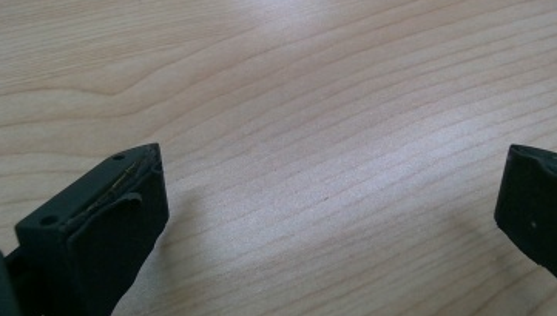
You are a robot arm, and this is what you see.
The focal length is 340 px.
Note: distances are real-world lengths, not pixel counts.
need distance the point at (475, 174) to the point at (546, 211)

3.8 centimeters

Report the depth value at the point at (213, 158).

11.1 centimeters

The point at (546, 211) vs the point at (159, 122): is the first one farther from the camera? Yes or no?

no

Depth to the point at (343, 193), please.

10.4 centimeters

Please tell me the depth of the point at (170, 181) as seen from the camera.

10.8 centimeters

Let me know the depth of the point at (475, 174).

10.4 centimeters

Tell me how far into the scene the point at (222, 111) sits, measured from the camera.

11.8 centimeters

